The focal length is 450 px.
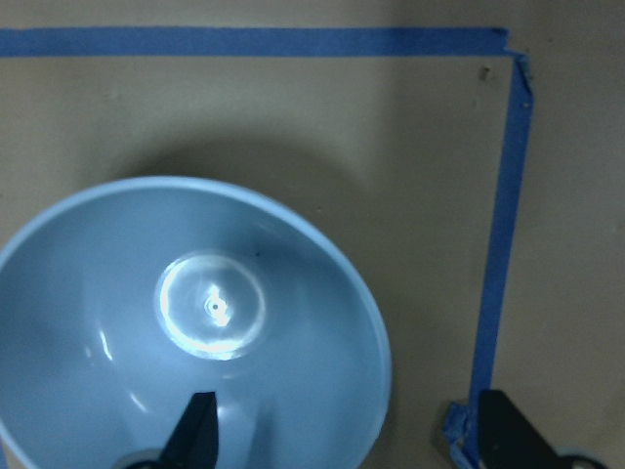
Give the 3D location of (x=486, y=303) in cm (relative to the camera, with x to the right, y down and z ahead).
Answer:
(7.5, 3.1, 19.9)

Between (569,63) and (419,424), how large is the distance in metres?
0.171

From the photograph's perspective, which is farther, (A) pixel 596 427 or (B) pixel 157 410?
(A) pixel 596 427

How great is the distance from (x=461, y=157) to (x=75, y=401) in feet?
0.593

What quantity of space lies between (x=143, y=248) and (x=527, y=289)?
162 millimetres

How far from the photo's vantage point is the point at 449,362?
0.687ft

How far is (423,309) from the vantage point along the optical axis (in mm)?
200

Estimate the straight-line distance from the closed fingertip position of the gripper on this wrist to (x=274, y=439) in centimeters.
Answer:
4.7

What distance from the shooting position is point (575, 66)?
169 millimetres

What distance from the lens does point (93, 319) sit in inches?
7.05

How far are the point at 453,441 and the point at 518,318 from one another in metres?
0.072

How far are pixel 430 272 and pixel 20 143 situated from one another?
0.174 m

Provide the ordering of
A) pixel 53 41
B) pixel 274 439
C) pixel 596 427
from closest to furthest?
1. pixel 53 41
2. pixel 274 439
3. pixel 596 427

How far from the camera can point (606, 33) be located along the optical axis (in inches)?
6.52

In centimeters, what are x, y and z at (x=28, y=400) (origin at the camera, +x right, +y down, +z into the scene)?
(-10.5, 6.1, 16.4)

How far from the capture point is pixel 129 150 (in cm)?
17.8

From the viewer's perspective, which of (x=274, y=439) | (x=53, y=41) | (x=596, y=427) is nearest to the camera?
(x=53, y=41)

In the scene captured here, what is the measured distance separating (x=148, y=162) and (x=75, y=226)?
4.1cm

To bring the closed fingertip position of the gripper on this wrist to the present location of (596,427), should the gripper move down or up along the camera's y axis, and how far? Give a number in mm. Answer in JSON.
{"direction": "down", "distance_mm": 38}

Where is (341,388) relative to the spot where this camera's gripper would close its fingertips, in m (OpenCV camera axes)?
(-0.002, 0.001, 0.013)

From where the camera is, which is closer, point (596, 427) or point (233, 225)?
point (233, 225)

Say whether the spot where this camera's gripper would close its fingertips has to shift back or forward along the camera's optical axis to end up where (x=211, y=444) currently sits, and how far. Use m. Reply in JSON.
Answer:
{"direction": "back", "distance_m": 0.026}

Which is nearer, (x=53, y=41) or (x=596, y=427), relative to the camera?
(x=53, y=41)

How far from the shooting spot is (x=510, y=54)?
167mm

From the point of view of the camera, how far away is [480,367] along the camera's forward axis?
0.689 ft

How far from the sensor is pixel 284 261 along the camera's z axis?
0.594ft

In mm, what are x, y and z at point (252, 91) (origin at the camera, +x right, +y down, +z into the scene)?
(-24, -54, 171)
